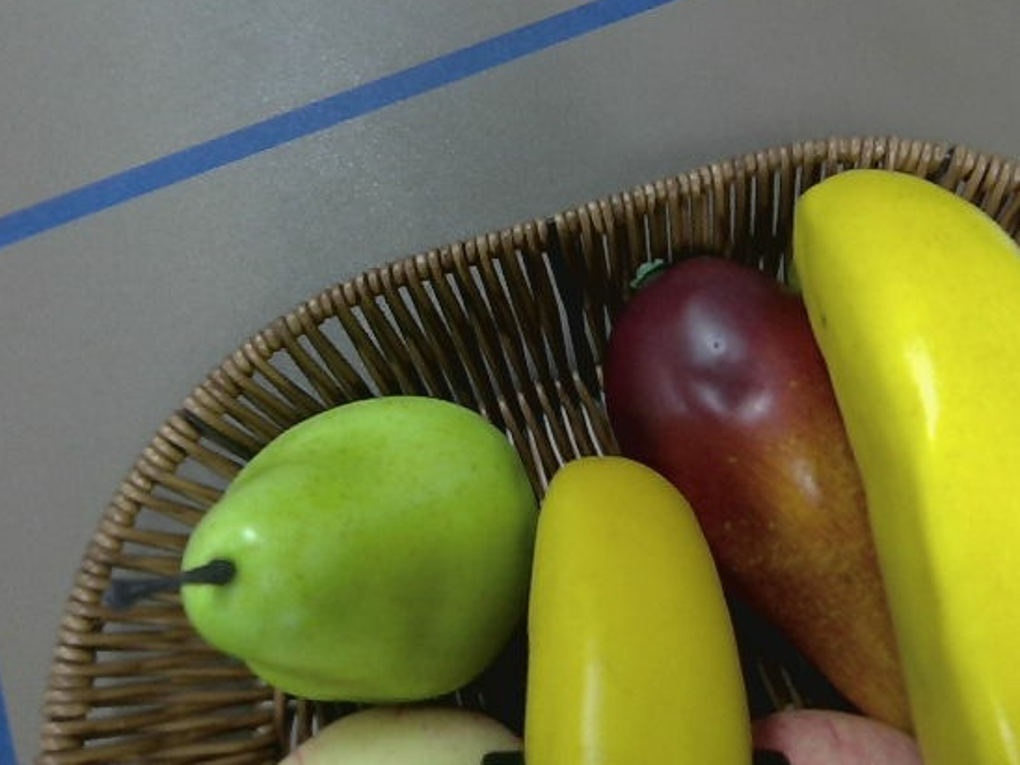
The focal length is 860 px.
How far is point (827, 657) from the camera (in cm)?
18.5
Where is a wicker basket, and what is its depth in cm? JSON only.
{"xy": [429, 313], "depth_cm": 22.6}
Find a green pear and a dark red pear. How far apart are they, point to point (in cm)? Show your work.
Green pear: pixel (363, 540), depth ~ 16.7 cm
Dark red pear: pixel (745, 427), depth ~ 18.4 cm
Offset across the image ~ 8.0 cm
Depth offset = 18.4 - 16.7 = 1.7 cm
Distance = sqrt(offset across the image**2 + depth offset**2) = sqrt(8.0**2 + 1.7**2) = 8.2 cm
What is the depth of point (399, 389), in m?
0.236
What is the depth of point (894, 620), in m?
0.151
